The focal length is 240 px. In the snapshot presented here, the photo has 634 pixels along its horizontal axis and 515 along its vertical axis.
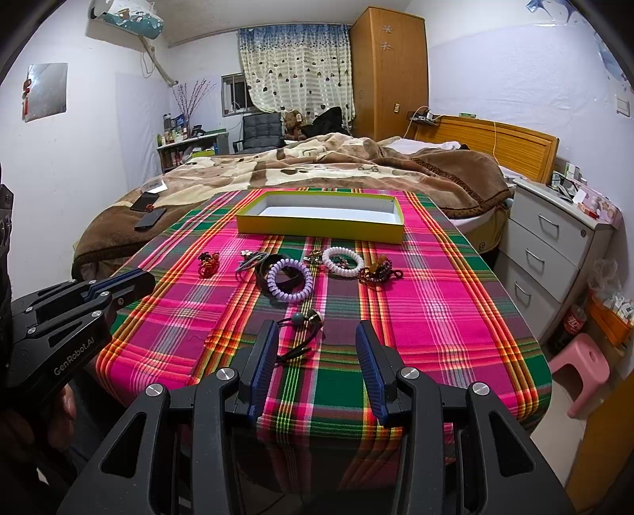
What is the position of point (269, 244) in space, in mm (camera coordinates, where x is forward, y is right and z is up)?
(376, -71, 34)

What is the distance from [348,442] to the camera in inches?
5.49

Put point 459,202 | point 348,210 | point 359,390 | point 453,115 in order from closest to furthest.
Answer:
point 359,390 → point 348,210 → point 459,202 → point 453,115

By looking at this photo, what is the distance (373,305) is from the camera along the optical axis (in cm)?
25.4

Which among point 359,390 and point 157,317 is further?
point 157,317

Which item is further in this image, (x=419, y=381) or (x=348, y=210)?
(x=348, y=210)

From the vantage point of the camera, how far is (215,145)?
219.0 cm

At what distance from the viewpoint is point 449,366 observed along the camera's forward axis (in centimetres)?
18.0

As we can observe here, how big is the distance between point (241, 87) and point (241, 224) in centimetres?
280.4

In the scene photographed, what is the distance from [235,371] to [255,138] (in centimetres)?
283.2

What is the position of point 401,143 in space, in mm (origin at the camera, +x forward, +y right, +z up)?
(1685, 688, 976)

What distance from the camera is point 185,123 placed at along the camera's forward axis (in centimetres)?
220.2

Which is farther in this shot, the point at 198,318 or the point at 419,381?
the point at 198,318

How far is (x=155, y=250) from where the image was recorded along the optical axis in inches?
14.65

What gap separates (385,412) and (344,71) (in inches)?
120.74

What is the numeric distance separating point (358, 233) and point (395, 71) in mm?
2190

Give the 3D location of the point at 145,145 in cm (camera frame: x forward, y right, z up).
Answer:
(177.3, -169.4, 120.6)

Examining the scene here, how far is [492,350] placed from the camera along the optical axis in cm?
18.5

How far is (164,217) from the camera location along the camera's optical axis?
668 millimetres

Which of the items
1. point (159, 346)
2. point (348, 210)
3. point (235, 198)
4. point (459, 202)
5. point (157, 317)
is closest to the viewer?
point (159, 346)

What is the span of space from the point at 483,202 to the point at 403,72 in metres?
1.76

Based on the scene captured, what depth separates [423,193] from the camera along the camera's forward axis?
774 mm

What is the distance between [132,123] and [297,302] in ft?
8.13
